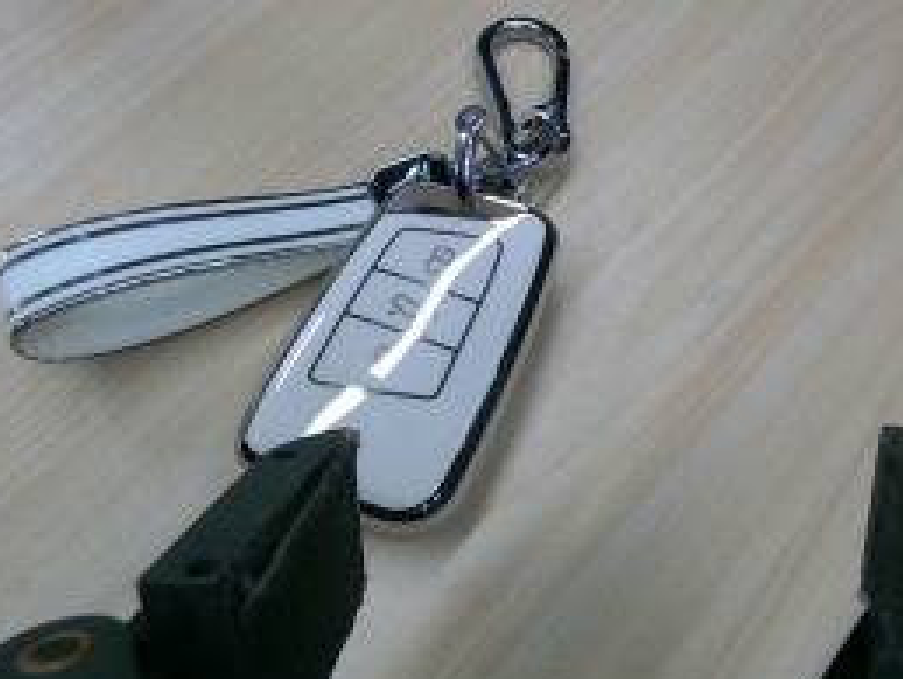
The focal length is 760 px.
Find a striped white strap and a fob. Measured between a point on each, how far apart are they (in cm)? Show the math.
Striped white strap: pixel (110, 281), depth ~ 13.4 cm
Fob: pixel (393, 372), depth ~ 13.3 cm
Offset across the image ~ 5.3 cm
Depth offset = 13.4 - 13.3 = 0.1 cm
Total distance = sqrt(offset across the image**2 + depth offset**2) = sqrt(5.3**2 + 0.1**2) = 5.3 cm
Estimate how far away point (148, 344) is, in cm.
15.2
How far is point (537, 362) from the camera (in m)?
0.153
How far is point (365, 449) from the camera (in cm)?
12.9
